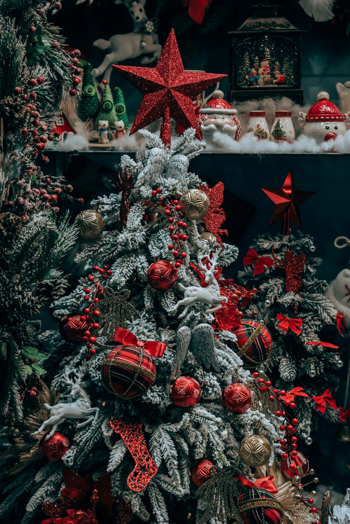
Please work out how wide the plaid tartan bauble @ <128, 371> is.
0.10m
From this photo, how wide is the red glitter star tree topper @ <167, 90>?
0.24m
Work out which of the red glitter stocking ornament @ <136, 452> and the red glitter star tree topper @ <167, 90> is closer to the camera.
the red glitter stocking ornament
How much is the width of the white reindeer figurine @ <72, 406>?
0.10m
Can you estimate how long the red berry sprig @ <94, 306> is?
0.18m
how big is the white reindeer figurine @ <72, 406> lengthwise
0.16m
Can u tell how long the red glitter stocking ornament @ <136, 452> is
0.13m
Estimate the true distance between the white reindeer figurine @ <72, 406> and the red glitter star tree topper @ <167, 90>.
0.70m
